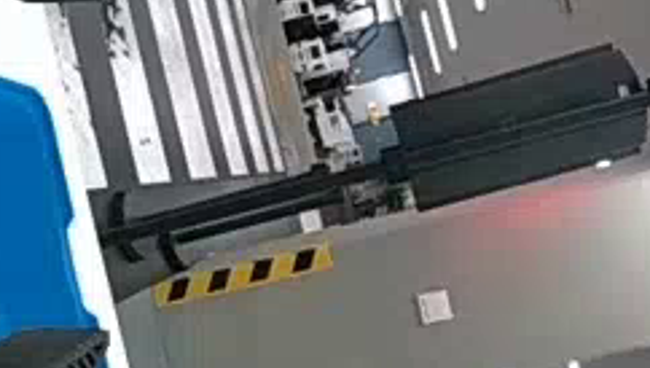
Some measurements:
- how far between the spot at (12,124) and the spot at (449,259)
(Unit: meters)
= 2.13
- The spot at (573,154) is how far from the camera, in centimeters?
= 175
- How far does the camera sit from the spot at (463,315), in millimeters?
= 2443
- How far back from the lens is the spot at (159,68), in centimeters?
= 337
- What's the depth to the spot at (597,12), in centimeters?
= 382
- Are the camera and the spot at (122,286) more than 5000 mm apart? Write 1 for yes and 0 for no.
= 0
